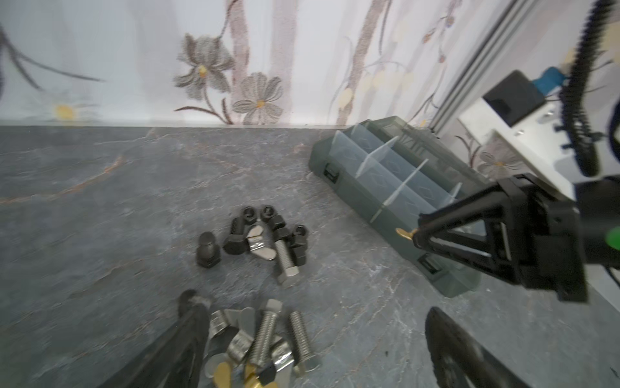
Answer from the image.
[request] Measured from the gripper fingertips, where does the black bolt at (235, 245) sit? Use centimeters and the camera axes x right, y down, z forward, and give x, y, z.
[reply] (-9.1, 0.6, 14.9)
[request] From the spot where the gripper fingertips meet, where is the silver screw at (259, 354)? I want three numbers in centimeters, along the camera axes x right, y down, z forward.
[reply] (-5.0, 8.2, 9.4)
